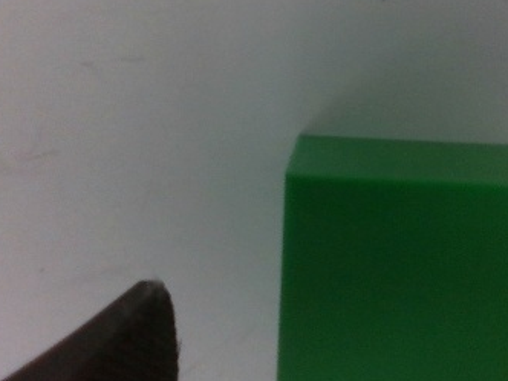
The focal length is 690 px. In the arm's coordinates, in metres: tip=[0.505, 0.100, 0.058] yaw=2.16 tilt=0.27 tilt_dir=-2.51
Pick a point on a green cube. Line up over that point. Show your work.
Green cube: at (438, 279)
Spot straight below the gripper: (384, 331)
Gap right in the image ≈ 0.008 m
Gap up in the image ≈ 0.010 m
Image right, in the arm's axes = (cos(yaw), sin(yaw)) = (cos(2.16), sin(2.16)) = (-0.556, 0.831)
Image up, in the arm's axes = (-sin(yaw), cos(yaw)) = (-0.831, -0.556)
Move = gap right × image right + gap up × image up = 0.008 × (-0.556, 0.831) + 0.010 × (-0.831, -0.556) = (-0.013, 0.001) m
Goal = tip + move = (0.505, 0.100) + (-0.013, 0.001) = (0.492, 0.101) m
Distance to move = √((-0.013)² + 0.001²) = 0.013 m
Lined up before moving (within 0.02 m)? 0.013 < 0.02, so yes
